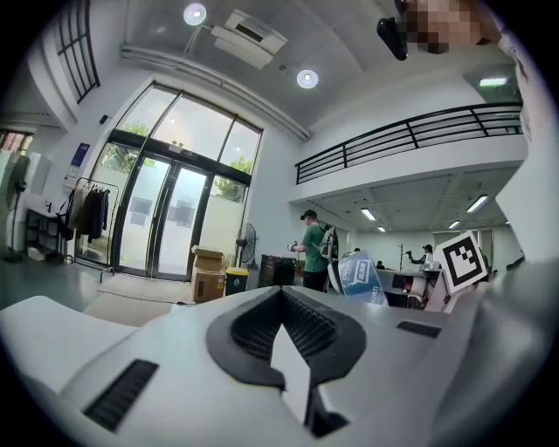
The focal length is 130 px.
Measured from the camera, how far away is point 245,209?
3.003m

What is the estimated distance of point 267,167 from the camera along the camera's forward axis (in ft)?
10.832

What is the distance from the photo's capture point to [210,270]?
80.47 inches

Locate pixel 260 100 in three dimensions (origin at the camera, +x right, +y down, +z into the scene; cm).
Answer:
(-50.6, -324.6, 272.8)

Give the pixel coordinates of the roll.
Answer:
(360,278)

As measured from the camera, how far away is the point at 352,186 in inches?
91.43

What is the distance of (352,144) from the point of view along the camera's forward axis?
2.610 meters

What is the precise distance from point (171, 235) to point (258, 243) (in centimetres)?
182.6

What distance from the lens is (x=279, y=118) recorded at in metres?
3.272

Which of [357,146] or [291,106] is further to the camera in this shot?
[291,106]

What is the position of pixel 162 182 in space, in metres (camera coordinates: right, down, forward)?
(-2.296, -0.807, 2.008)

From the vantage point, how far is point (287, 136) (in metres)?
3.837

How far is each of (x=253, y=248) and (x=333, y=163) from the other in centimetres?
277.8

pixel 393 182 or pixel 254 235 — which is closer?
pixel 393 182

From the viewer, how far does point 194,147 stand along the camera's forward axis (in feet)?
7.850

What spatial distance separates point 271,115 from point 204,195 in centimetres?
294.7

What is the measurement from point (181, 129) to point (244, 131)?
1.665 meters

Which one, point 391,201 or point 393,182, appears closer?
point 393,182
